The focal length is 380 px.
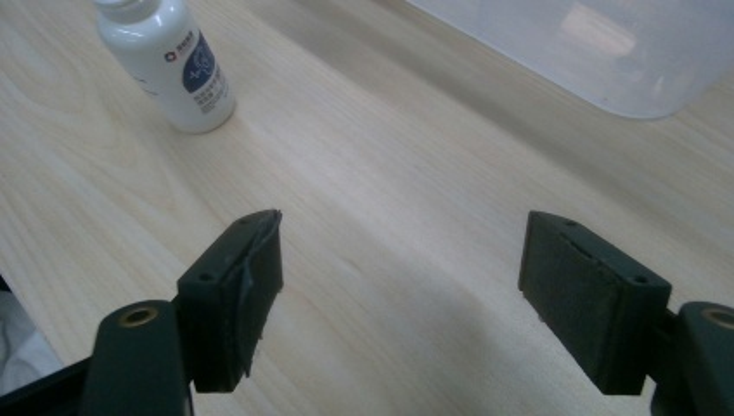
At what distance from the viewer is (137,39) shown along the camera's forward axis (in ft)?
0.407

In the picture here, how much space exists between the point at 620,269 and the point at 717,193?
4.79 inches

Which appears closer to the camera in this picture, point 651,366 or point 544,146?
point 651,366

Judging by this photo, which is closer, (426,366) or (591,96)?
(426,366)

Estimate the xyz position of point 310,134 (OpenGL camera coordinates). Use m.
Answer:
(-0.024, 0.032, -0.166)

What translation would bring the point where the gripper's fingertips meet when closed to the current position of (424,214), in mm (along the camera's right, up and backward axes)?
(14, 4, -37)

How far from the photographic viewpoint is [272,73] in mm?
180

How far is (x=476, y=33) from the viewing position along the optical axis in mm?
183

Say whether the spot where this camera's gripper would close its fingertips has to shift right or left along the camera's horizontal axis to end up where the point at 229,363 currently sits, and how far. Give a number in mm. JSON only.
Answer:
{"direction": "left", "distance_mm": 33}

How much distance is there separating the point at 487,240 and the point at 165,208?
131mm

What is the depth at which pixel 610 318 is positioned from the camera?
6.7cm

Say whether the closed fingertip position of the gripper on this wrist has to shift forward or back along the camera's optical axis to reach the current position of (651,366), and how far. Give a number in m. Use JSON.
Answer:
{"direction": "back", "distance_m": 0.046}

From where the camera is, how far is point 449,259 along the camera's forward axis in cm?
14.2

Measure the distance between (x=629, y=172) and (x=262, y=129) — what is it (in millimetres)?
155

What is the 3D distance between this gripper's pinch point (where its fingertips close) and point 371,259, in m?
0.034

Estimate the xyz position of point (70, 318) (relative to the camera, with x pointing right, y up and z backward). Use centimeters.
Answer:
(-11.2, -4.2, -14.1)

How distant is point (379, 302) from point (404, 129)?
0.246 feet

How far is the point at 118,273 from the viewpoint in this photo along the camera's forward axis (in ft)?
0.481

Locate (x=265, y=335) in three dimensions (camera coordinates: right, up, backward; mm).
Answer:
(-36, -46, -134)

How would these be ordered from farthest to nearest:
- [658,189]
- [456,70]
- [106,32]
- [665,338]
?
[456,70] > [658,189] > [106,32] > [665,338]

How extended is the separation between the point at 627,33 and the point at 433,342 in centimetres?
17.1

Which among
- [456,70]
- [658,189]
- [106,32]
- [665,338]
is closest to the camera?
[665,338]

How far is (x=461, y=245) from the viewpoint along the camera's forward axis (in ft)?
0.471

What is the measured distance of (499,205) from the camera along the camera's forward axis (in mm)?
149

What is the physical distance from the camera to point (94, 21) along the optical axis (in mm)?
202

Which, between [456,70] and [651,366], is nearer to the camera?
[651,366]

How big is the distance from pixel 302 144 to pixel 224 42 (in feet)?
0.251
